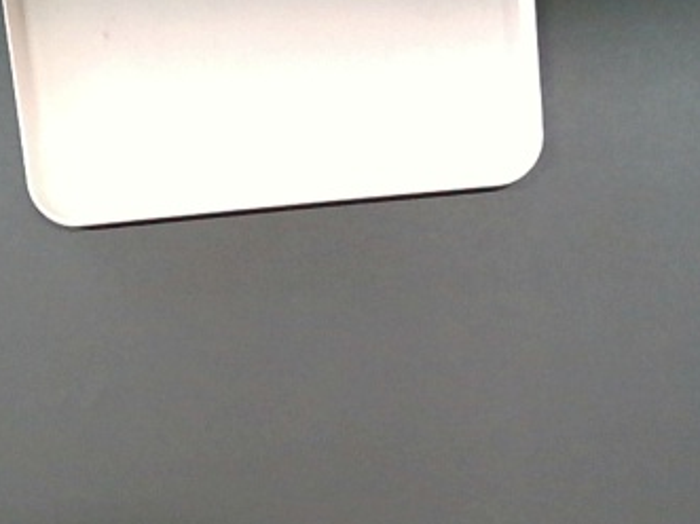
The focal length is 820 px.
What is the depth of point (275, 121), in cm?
59.4
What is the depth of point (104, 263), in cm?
61.2
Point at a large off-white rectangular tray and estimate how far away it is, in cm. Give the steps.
Pixel: (240, 36)
Opposite edges: (12, 46), (533, 11)
Size in pixels = sqrt((533 - 12)^2 + (46 - 11)^2) = 522 px
Real size ≈ 37.5 cm
Distance = focal length * real size / size in pixels = 820 * 37.5 / 522 = 58.9 cm
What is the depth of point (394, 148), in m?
0.60
